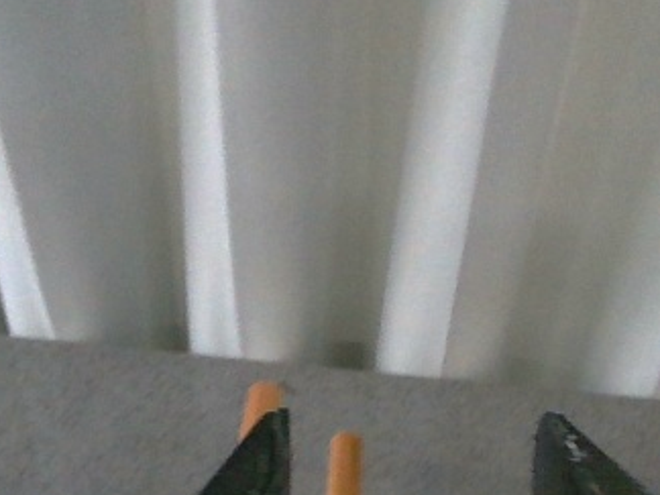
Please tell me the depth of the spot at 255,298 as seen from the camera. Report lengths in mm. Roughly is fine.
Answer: The camera is 560 millimeters from the spot at 255,298.
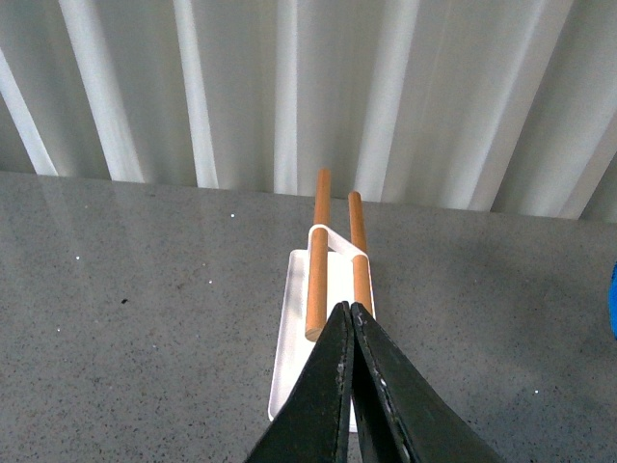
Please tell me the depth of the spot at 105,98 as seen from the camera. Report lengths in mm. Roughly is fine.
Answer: The camera is 591 millimeters from the spot at 105,98.
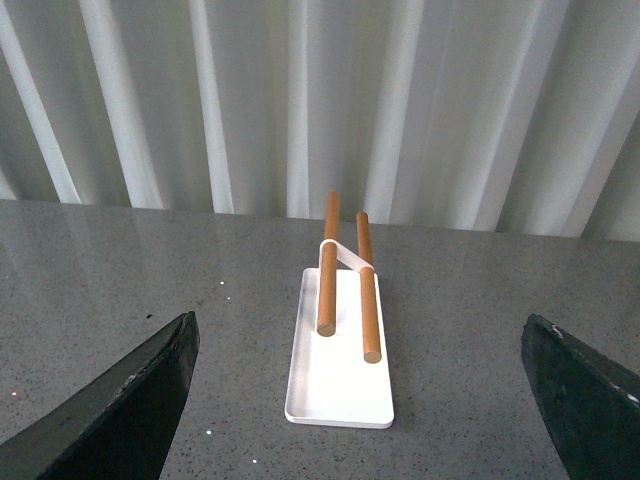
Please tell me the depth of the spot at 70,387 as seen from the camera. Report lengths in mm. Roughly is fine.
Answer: The camera is 409 millimeters from the spot at 70,387.
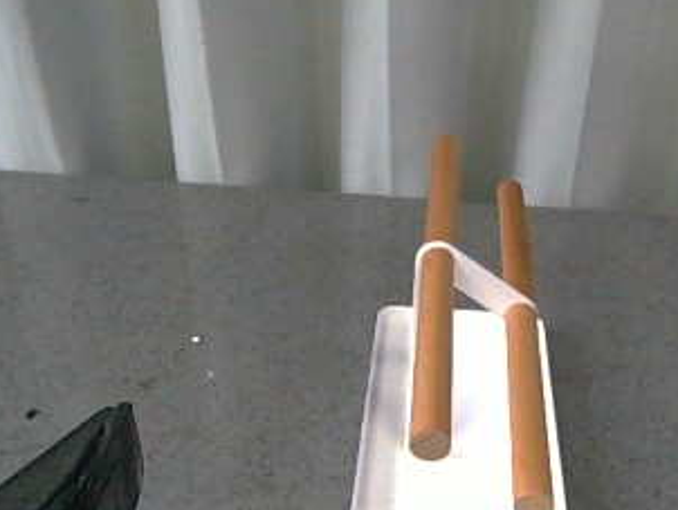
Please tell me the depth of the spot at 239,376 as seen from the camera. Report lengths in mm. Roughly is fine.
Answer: The camera is 545 millimeters from the spot at 239,376.
